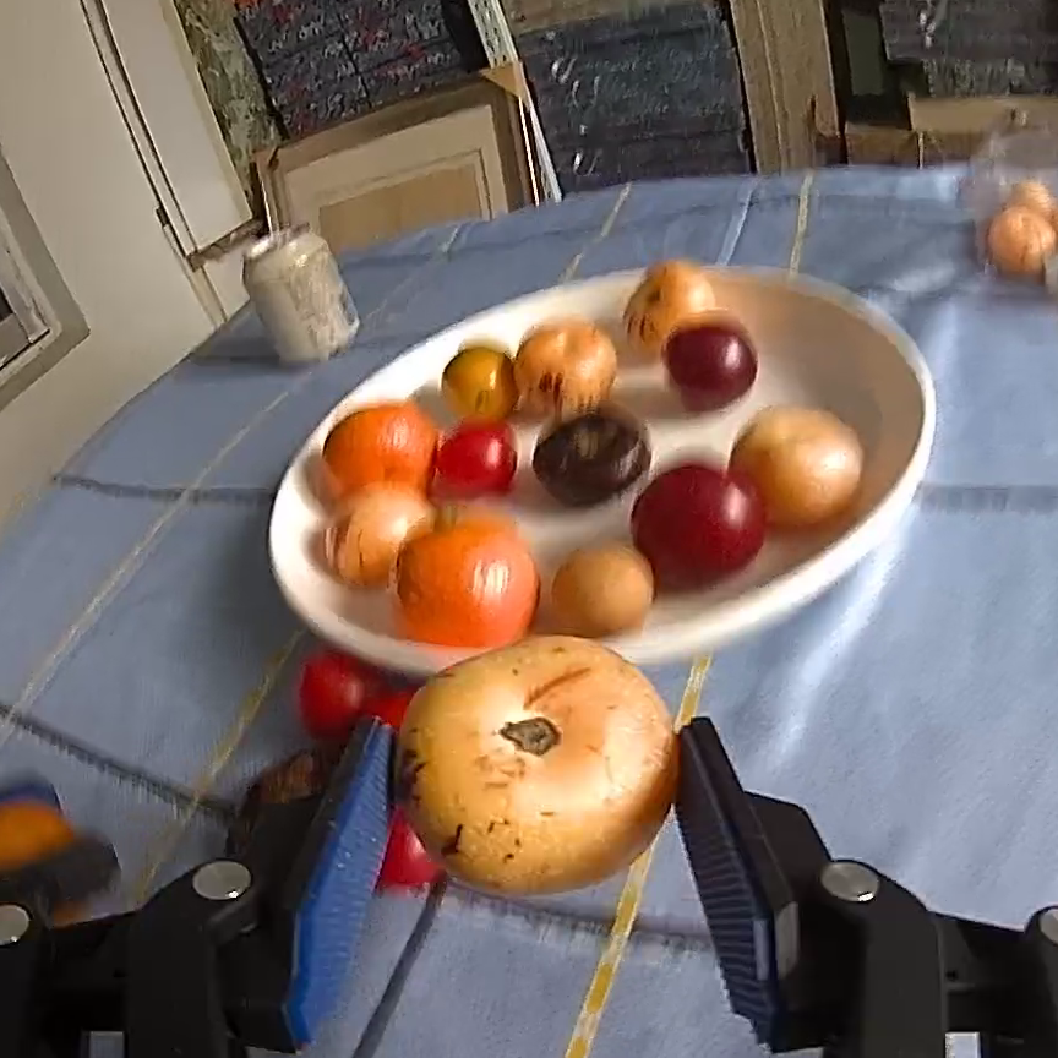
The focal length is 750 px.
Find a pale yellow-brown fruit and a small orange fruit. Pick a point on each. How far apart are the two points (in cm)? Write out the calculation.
Pale yellow-brown fruit: pixel (540, 759), depth ≈ 10.8 cm
Small orange fruit: pixel (376, 445), depth ≈ 28.8 cm
Gap across the image ≈ 9.5 cm
Depth gap = 28.8 - 10.8 = 18.0 cm
Total distance = √(gap across the image² + depth gap²) = √(9.5² + 18.0²) = 20.4 cm
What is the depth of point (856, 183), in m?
0.485
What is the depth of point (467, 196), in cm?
130.6
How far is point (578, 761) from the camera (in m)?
0.109
